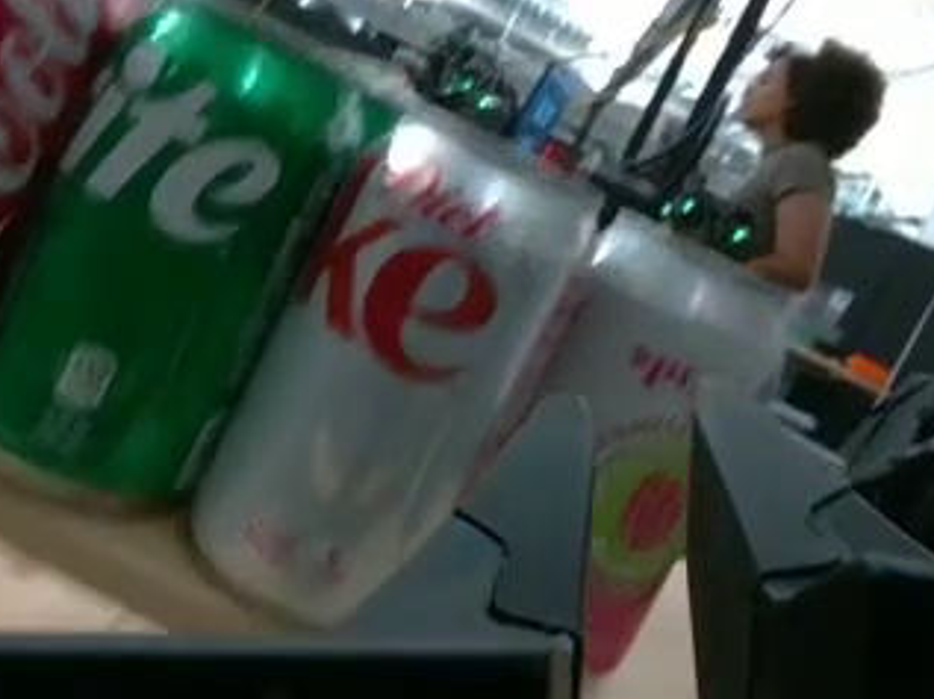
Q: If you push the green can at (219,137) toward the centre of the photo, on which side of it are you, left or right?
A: left
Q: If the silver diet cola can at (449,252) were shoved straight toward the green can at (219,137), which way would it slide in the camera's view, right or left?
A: left
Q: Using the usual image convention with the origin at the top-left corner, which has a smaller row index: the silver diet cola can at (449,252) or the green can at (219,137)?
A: the green can
